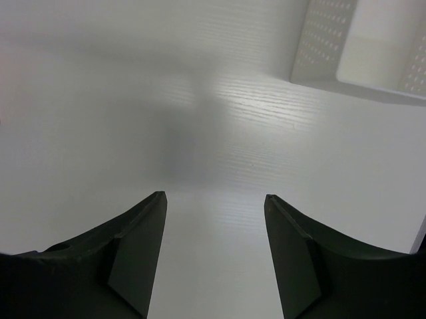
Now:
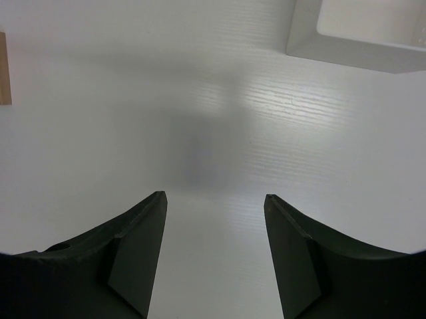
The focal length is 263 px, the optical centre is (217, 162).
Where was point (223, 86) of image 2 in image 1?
[229, 110]
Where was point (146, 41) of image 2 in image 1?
[150, 63]
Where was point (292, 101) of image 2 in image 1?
[294, 126]
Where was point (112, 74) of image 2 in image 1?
[113, 96]
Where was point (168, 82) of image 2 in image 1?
[172, 105]
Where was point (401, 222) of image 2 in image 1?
[386, 236]
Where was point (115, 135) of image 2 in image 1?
[115, 157]
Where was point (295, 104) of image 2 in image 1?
[296, 129]
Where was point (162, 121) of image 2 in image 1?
[165, 144]
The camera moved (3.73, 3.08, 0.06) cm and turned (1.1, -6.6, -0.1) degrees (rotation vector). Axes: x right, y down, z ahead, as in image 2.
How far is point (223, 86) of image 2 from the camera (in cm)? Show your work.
In image 1: (229, 110)
Lens distortion: small
Corrected for the turn = (229, 110) rotated by (-1.1, 6.6, 0.1) degrees = (260, 115)
Shift in x = 260 − 223 = 37 px
Pixels from centre = 260 − 217 = 43 px
Depth = (focal length × move right − pixels from centre × move ahead) ÷ shift = (263 × 3.73 − 43 × 0.06) ÷ 37 = (980.99 − 2.58) ÷ 37 = 978.41 ÷ 37 = 26.4 cm
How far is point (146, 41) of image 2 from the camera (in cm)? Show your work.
In image 1: (150, 63)
Lens distortion: small
Corrected for the turn = (150, 63) rotated by (-1.1, 6.6, 0.1) degrees = (182, 71)
Shift in x = 182 − 146 = 36 px
Pixels from centre = 182 − 217 = -35 px
Depth = (focal length × move right − pixels from centre × move ahead) ÷ shift = (263 × 3.73 − (-35) × 0.06) ÷ 36 = (980.99 − (-2.1)) ÷ 36 = 983.09 ÷ 36 = 27.3 cm
